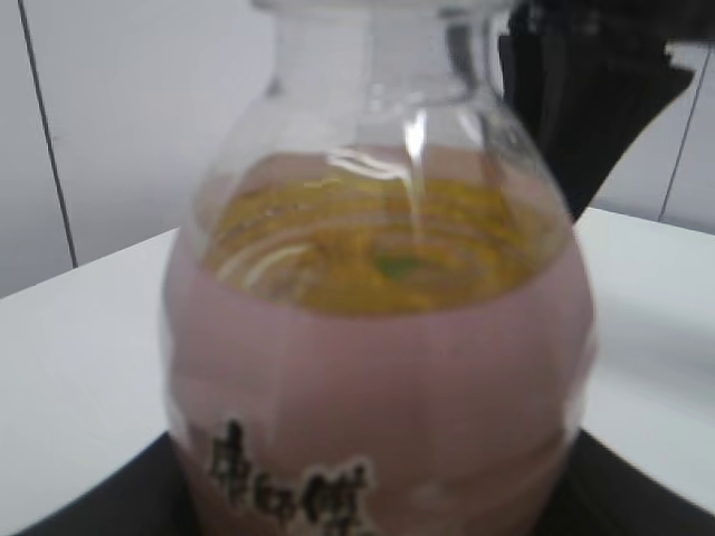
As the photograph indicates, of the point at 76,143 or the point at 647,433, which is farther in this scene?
the point at 76,143

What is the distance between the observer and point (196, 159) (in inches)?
24.73

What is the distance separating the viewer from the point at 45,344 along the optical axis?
0.37 metres

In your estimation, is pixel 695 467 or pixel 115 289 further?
pixel 115 289

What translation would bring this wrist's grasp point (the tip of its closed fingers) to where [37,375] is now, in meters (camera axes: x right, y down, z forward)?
(-0.198, 0.041, 0.218)

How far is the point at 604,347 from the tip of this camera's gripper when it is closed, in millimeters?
317

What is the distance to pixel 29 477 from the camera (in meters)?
0.27

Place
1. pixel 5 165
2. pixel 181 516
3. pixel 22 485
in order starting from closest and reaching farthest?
pixel 181 516 < pixel 22 485 < pixel 5 165

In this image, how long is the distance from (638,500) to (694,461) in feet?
0.91

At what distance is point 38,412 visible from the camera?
310 millimetres

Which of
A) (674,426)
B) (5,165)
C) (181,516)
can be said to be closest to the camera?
(181,516)

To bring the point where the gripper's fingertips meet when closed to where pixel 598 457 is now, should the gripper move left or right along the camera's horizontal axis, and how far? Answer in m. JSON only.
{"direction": "right", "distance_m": 0.033}

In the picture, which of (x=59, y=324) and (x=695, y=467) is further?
(x=59, y=324)

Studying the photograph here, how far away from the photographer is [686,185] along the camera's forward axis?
1.991 feet

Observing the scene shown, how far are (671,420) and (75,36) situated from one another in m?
0.54

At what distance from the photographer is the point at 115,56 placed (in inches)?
20.44

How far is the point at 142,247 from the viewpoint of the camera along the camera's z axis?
506mm

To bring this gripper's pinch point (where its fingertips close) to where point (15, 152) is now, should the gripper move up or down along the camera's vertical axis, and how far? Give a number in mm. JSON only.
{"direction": "up", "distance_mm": 118}

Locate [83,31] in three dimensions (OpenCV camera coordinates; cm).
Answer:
(-24.1, -19.1, 48.6)

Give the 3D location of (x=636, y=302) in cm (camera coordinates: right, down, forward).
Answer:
(22.3, 4.2, 44.4)

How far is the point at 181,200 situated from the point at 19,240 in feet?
0.57

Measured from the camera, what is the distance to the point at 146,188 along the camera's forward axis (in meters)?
0.59

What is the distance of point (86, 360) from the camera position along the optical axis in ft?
1.16

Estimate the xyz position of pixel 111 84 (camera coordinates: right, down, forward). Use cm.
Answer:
(-23.3, -15.7, 52.4)

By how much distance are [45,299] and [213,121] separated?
0.29 meters

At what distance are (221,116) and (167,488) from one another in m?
0.61

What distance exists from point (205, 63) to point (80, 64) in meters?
0.14
